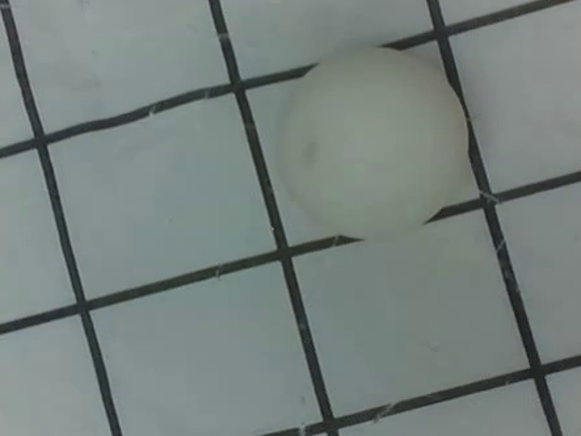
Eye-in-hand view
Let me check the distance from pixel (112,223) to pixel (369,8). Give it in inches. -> roughly 3.0 in
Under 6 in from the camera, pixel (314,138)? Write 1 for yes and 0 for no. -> 0
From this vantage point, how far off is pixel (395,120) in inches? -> That's 9.4 in.
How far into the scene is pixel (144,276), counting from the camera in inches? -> Close to 10.6 in.
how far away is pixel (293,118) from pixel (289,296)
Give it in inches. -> They're about 1.8 in apart.
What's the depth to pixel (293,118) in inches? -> About 9.7 in.
